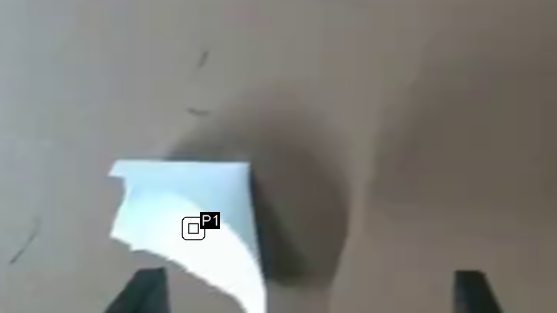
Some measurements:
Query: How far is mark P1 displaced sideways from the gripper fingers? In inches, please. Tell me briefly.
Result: 1.7 in left or so.
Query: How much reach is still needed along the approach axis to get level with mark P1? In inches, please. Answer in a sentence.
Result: Mark P1 is 1.8 in ahead.
